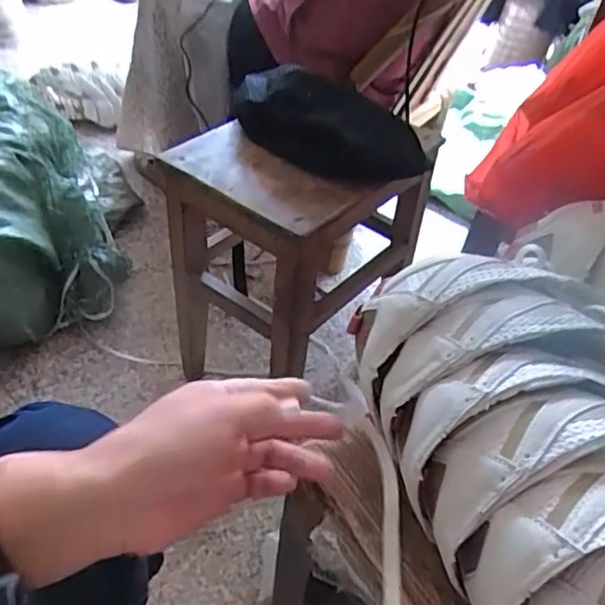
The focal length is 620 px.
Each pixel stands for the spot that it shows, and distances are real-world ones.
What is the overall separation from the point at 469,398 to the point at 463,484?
0.04m

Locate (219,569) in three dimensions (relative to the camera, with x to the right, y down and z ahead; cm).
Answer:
(-11.2, 36.0, 82.7)

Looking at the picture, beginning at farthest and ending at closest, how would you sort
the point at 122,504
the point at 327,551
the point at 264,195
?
1. the point at 264,195
2. the point at 327,551
3. the point at 122,504

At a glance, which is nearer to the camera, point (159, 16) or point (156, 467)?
point (156, 467)

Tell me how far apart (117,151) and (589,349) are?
140.3 centimetres

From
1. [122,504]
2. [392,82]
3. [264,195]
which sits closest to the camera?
[122,504]

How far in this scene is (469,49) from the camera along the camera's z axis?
2069mm

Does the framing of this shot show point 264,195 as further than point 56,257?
No

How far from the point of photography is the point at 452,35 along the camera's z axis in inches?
39.42

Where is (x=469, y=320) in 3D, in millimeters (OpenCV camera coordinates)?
(95, 10, 352)

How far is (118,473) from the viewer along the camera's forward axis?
0.29 metres

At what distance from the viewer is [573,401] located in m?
0.30

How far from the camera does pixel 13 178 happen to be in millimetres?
1014

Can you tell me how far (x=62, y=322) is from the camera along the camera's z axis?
1088 mm

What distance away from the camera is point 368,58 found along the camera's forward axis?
94.6 cm

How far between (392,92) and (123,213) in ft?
2.08

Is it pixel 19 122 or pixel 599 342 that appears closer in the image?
pixel 599 342

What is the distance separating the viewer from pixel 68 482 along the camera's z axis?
293 mm

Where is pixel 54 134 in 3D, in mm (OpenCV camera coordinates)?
(-440, -299, 1110)

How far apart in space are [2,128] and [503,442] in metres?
0.98

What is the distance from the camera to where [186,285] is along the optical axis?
35.73 inches

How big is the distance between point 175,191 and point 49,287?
392 mm

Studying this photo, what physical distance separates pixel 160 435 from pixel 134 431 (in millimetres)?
13
